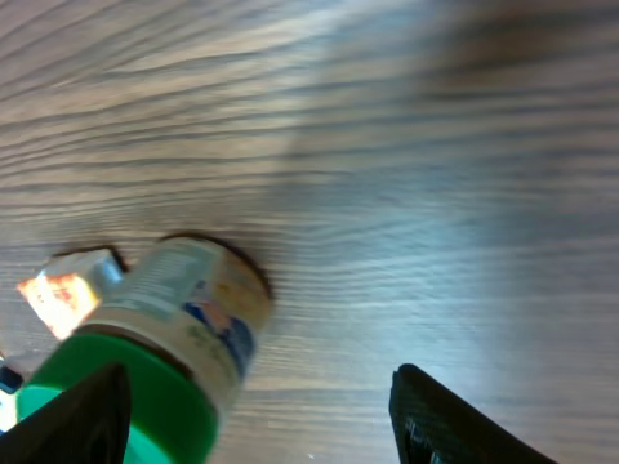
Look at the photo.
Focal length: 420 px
Input: Gripper vs the lid in the camera picture: move up or move down to point straight at it?
Output: down
Input: Does the end effector need a leftward or rightward shift to align with the lid?
Output: left
